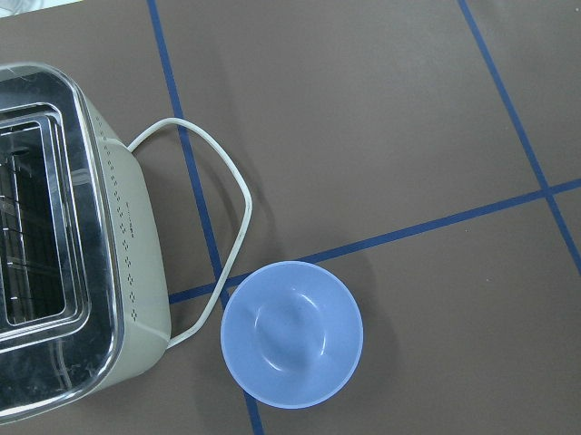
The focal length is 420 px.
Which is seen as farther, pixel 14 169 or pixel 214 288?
pixel 214 288

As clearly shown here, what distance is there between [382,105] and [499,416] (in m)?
0.38

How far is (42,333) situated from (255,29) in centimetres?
43.1

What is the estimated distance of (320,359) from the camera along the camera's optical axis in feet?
1.45

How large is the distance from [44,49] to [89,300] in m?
0.40

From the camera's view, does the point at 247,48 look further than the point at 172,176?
Yes

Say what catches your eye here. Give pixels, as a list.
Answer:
- toaster (54,255)

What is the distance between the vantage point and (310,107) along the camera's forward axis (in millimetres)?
518

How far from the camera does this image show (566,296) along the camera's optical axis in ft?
1.57

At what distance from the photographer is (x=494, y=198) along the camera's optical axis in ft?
1.65

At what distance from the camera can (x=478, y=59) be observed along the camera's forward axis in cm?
54.6

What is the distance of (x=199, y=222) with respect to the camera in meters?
0.48

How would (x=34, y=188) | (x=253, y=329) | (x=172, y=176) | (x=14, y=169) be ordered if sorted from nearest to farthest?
(x=14, y=169) → (x=34, y=188) → (x=253, y=329) → (x=172, y=176)

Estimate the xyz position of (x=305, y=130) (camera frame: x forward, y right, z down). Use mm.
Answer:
(510, 18, -107)

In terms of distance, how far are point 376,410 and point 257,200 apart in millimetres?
262

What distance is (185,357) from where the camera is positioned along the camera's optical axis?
0.45 m

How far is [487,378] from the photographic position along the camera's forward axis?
0.46 m

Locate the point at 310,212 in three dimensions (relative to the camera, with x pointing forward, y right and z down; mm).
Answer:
(488, 23, -8)
